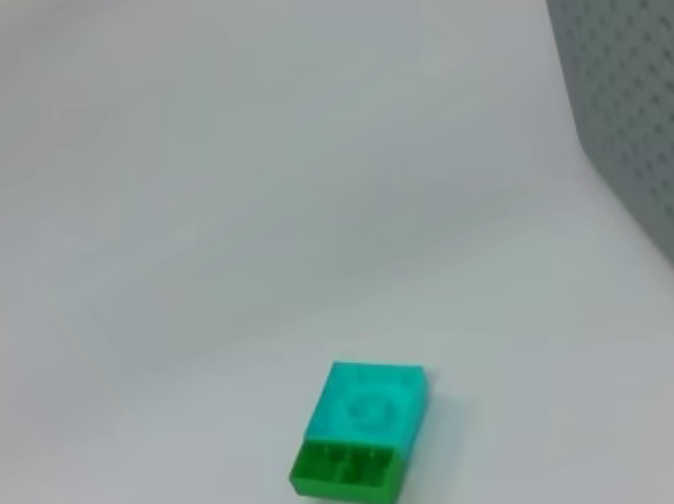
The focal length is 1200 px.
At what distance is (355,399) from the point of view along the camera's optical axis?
38.5 centimetres

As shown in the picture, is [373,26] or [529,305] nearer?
[529,305]

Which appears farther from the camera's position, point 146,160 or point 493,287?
point 146,160

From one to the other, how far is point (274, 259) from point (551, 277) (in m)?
0.111

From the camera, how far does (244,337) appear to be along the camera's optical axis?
0.442 m

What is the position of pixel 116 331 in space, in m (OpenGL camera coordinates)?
(-0.086, -0.031, -0.467)

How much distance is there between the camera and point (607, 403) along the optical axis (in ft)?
1.215

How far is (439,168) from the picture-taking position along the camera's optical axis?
476mm

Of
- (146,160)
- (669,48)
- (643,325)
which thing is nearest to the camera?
(669,48)

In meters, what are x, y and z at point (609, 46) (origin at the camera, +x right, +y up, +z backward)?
(0.079, 0.060, -0.356)

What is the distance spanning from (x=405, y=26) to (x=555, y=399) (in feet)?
0.779

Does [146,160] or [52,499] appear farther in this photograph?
[146,160]

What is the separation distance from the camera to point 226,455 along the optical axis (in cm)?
40.3

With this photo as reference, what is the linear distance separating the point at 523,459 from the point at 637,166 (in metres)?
0.098

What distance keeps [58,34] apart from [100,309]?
23.8 cm

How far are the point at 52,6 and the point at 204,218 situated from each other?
0.820 feet

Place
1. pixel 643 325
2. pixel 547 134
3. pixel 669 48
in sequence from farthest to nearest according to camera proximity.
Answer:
1. pixel 547 134
2. pixel 643 325
3. pixel 669 48

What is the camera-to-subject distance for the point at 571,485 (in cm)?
35.3

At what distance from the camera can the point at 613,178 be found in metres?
0.415

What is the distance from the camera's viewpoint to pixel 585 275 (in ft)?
1.348

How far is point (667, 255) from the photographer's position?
15.43 inches

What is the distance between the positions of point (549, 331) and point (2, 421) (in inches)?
8.08

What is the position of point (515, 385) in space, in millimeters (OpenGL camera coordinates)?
(57, -43, -386)
